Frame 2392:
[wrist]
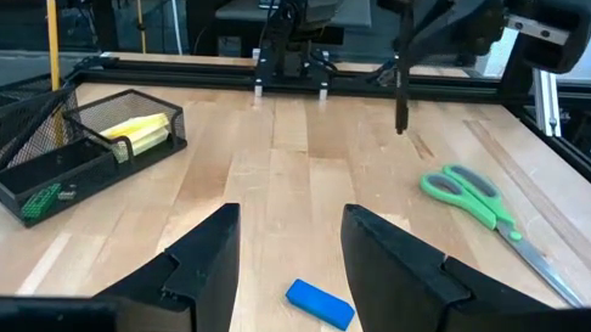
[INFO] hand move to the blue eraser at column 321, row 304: Right: 0.04 m, down: 0.15 m, forward: 0.14 m
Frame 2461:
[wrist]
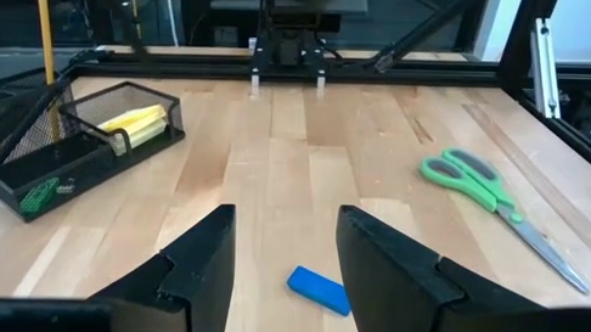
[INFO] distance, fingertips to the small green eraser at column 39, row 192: 0.33 m
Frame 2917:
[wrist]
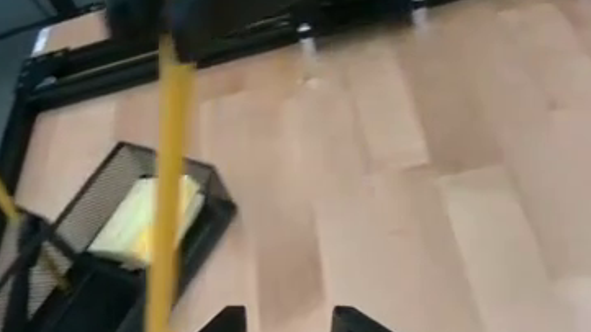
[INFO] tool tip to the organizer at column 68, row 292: 0.32 m
